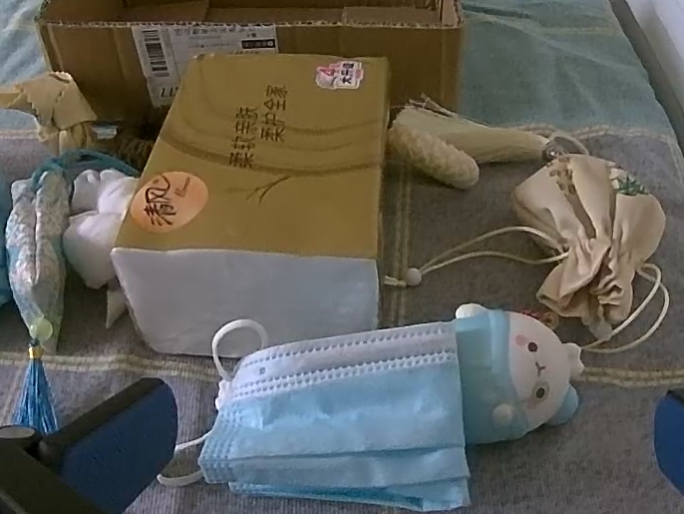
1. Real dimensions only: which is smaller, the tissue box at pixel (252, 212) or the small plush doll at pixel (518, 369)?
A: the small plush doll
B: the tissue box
A
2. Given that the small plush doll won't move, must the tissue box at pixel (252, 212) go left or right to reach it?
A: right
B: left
A
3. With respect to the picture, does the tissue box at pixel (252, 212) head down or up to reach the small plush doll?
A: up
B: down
B
